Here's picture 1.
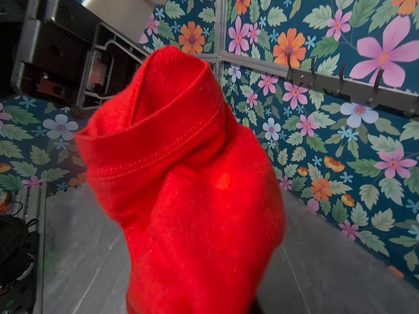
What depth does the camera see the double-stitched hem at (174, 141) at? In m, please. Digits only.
0.092

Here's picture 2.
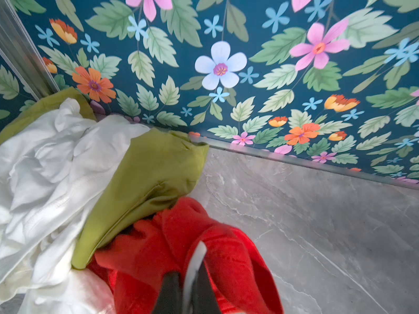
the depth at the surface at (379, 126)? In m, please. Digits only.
0.435

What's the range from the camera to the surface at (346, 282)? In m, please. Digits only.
0.420

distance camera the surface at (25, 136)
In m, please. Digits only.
0.259

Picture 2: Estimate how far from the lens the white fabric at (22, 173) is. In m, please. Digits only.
0.219

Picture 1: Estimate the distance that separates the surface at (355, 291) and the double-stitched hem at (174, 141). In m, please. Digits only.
0.585

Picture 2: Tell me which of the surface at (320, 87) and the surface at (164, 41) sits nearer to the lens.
surface at (164, 41)

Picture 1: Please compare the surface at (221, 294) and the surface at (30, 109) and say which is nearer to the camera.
surface at (221, 294)

